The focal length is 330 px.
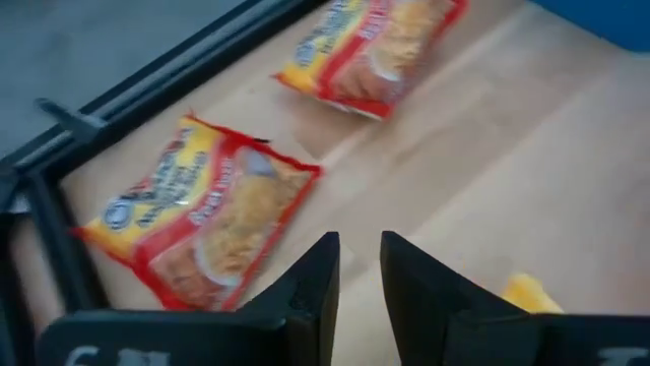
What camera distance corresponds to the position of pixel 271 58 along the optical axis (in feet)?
1.068

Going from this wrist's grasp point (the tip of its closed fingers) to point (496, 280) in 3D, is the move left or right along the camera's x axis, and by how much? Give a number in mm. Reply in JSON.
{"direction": "right", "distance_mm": 101}

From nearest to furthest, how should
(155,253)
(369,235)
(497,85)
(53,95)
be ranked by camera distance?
(155,253) < (369,235) < (497,85) < (53,95)

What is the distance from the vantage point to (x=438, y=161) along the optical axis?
25.7 cm

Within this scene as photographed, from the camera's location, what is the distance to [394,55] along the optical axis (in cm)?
25.1

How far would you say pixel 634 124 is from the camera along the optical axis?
249mm

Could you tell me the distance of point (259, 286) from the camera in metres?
0.235

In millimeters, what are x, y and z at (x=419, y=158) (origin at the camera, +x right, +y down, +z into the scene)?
(73, -23, 261)

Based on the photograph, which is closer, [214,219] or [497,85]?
[214,219]

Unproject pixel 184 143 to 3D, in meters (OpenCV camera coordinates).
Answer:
(-0.106, -0.031, 0.241)

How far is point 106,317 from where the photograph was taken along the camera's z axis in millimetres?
35

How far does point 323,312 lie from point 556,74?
31.2 cm

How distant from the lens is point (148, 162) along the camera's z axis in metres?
0.292

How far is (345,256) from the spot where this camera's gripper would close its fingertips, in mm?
130

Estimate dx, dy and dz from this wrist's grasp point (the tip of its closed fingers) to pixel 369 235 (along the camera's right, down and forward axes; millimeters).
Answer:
(20, 17, 131)

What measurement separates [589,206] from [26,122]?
6.633ft

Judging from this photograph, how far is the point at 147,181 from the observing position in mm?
233

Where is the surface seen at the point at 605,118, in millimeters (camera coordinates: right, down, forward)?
(217, -53, 254)

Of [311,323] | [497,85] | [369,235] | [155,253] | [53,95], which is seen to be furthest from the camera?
[53,95]

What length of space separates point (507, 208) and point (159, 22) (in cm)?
192.6

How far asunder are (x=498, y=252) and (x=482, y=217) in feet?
0.087

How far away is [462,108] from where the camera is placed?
10.80 inches

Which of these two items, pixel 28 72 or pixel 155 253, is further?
pixel 28 72

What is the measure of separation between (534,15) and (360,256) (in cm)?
28.1

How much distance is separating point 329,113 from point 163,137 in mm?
155

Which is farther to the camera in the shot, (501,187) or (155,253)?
(501,187)

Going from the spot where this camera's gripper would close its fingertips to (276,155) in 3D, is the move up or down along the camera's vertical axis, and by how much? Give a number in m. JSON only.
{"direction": "up", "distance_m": 0.043}
